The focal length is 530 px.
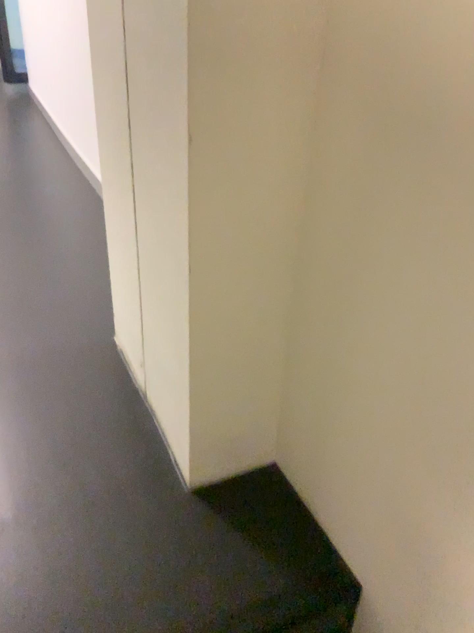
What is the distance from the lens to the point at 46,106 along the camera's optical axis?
368 centimetres

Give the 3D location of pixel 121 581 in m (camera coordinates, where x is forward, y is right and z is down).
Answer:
(0.86, -0.19, 0.44)

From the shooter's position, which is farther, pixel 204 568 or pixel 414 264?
pixel 204 568

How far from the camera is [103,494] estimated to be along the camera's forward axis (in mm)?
995

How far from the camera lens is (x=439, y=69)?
0.53 meters

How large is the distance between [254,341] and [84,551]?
0.46m

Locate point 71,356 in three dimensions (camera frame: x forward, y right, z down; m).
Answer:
(1.38, -0.43, 0.12)

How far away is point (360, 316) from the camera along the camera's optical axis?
0.73m

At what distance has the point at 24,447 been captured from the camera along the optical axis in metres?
1.09

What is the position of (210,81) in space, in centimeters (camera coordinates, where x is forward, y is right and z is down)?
(65, -3, -28)

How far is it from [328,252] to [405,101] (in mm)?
243

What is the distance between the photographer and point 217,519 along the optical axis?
97 centimetres

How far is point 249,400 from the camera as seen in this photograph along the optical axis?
0.95 metres

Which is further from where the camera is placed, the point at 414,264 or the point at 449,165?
the point at 414,264

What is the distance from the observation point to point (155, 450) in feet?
3.59

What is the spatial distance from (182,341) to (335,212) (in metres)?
0.32

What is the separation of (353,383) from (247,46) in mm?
474

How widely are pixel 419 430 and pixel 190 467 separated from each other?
463 mm

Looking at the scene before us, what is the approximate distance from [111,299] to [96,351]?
18 cm

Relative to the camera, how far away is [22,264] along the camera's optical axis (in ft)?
6.09

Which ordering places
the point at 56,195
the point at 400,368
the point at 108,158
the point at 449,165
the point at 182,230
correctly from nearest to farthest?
the point at 449,165 → the point at 400,368 → the point at 182,230 → the point at 108,158 → the point at 56,195

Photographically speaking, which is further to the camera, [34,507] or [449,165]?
[34,507]

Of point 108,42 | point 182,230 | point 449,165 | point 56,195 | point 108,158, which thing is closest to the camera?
point 449,165
